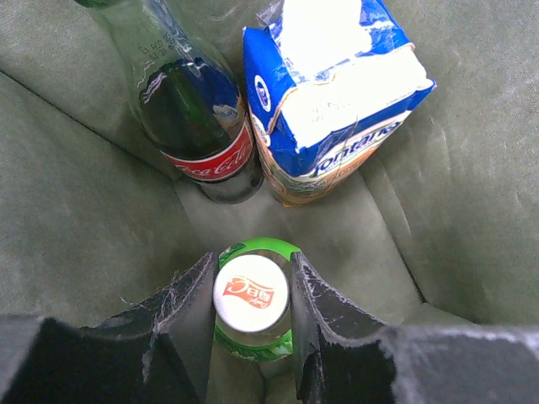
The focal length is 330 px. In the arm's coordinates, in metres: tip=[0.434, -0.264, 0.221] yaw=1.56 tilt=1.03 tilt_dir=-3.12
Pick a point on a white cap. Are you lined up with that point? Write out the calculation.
White cap: at (251, 293)
Going straight down, the gripper lands at: (255, 259)
Gap right in the image ≈ 0.001 m
Gap up in the image ≈ -0.013 m
Image right, in the arm's axes = (cos(yaw), sin(yaw)) = (cos(1.56), sin(1.56)) = (0.011, 1.000)
Image up, in the arm's axes = (-sin(yaw), cos(yaw)) = (-1.000, 0.011)
Move = gap right × image right + gap up × image up = 0.001 × (0.011, 1.000) + (-0.013) × (-1.000, 0.011) = (0.013, 0.001) m
Goal = tip + move = (0.434, -0.264) + (0.013, 0.001) = (0.447, -0.263) m
Distance to move = √(0.013² + 0.001²) = 0.013 m
Lined up (within 0.02 m)? 0.013 < 0.02, so yes
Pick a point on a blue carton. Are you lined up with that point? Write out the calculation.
Blue carton: at (337, 93)
Going straight down, the gripper lands at: (255, 259)
Gap right in the image ≈ 0.034 m
Gap up in the image ≈ 0.061 m
Image right, in the arm's axes = (cos(yaw), sin(yaw)) = (cos(1.56), sin(1.56)) = (0.011, 1.000)
Image up, in the arm's axes = (-sin(yaw), cos(yaw)) = (-1.000, 0.011)
Move = gap right × image right + gap up × image up = 0.034 × (0.011, 1.000) + 0.061 × (-1.000, 0.011) = (-0.061, 0.035) m
Goal = tip + move = (0.434, -0.264) + (-0.061, 0.035) = (0.373, -0.229) m
Distance to move = √((-0.061)² + 0.035²) = 0.070 m
Lined up (within 0.02 m)? 0.070 ≥ 0.02, so no
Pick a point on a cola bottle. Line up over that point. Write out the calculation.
Cola bottle: at (198, 135)
Going straight down, the gripper lands at: (255, 259)
Gap right in the image ≈ -0.032 m
Gap up in the image ≈ 0.064 m
Image right, in the arm's axes = (cos(yaw), sin(yaw)) = (cos(1.56), sin(1.56)) = (0.011, 1.000)
Image up, in the arm's axes = (-sin(yaw), cos(yaw)) = (-1.000, 0.011)
Move = gap right × image right + gap up × image up = -0.032 × (0.011, 1.000) + 0.064 × (-1.000, 0.011) = (-0.064, -0.031) m
Goal = tip + move = (0.434, -0.264) + (-0.064, -0.031) = (0.370, -0.295) m
Distance to move = √((-0.064)² + (-0.031)²) = 0.071 m
Lined up to begin with (within 0.02 m)? 0.071 ≥ 0.02, so no
